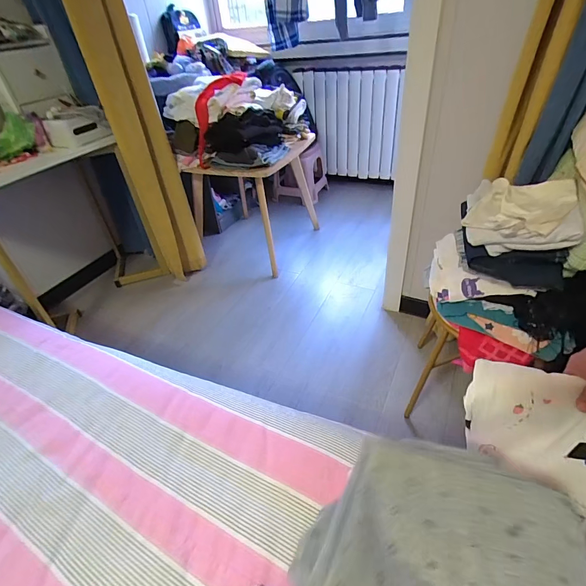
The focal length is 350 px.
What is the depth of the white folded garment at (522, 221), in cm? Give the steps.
Edge pixels: (461, 221), (580, 209)
Physical size ~ 27.1 cm
Apparent size = sqrt((580 - 461)**2 + (221 - 209)**2) = 120 px
Depth = focal length * physical size / apparent size = 350 * 27.1 / 120 = 79.0 cm
